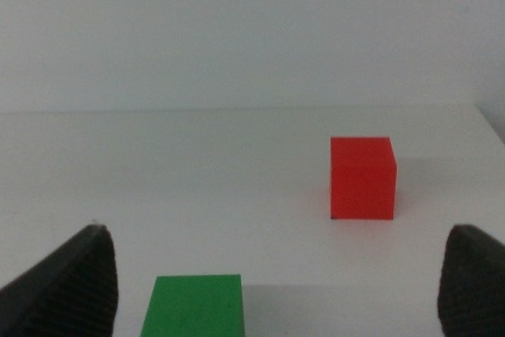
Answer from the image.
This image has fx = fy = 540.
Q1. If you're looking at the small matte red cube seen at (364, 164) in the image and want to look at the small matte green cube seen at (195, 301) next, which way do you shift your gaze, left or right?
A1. left

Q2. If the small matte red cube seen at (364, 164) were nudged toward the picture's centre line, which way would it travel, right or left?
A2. left

